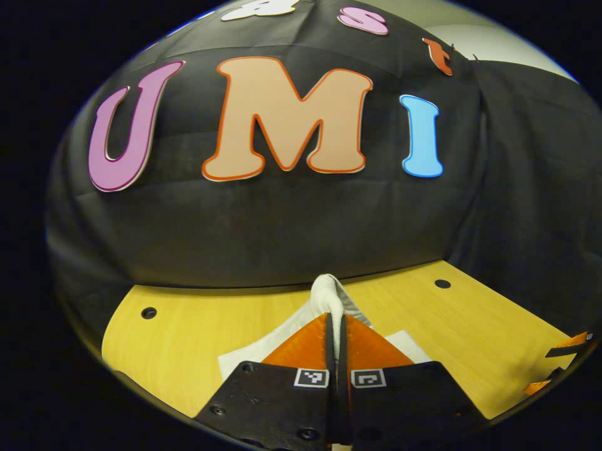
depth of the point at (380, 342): 0.08 meters
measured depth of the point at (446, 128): 0.41 meters
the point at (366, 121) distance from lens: 0.38 meters
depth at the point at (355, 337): 0.09 meters
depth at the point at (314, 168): 0.40 meters
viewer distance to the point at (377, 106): 0.36 meters
